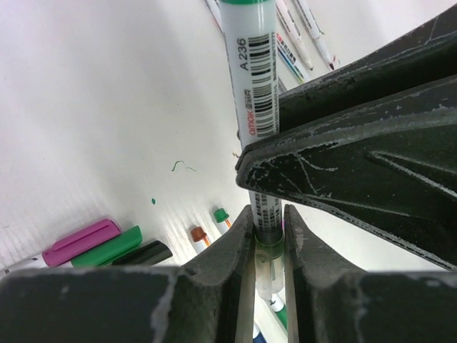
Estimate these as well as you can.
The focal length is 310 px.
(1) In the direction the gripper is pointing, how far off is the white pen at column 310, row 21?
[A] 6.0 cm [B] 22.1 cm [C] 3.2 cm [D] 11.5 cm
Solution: B
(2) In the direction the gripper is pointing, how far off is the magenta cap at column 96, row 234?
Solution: 1.1 cm
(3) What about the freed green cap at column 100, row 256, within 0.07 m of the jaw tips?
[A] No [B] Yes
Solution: A
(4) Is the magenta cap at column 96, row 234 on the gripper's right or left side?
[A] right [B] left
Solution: B
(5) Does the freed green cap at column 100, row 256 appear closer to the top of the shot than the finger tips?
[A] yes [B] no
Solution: B
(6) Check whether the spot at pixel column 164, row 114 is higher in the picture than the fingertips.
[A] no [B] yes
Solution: B
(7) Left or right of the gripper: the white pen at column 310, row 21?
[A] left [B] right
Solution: B
